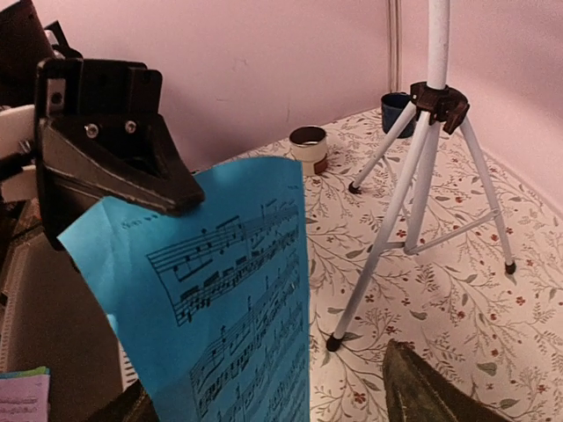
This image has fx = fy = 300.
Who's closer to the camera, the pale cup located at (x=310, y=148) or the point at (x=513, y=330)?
the point at (x=513, y=330)
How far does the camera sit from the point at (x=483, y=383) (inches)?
11 in
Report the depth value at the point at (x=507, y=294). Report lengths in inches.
14 in
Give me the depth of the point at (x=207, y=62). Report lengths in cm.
62 cm
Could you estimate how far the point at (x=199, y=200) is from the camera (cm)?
10 cm
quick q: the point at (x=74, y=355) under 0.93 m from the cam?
yes
